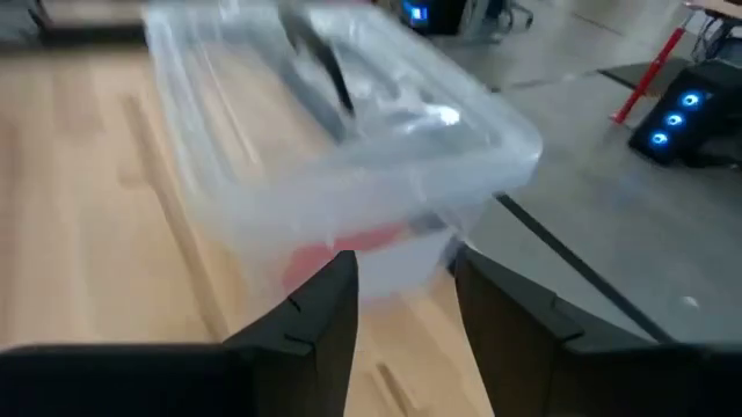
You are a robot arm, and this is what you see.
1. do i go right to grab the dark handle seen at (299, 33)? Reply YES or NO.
NO
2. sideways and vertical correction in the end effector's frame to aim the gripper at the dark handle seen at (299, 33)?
5.9 centimetres left and 7.7 centimetres up.
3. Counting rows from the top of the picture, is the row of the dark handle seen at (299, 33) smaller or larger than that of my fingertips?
Smaller.
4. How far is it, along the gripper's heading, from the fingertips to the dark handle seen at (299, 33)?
18.4 centimetres forward.
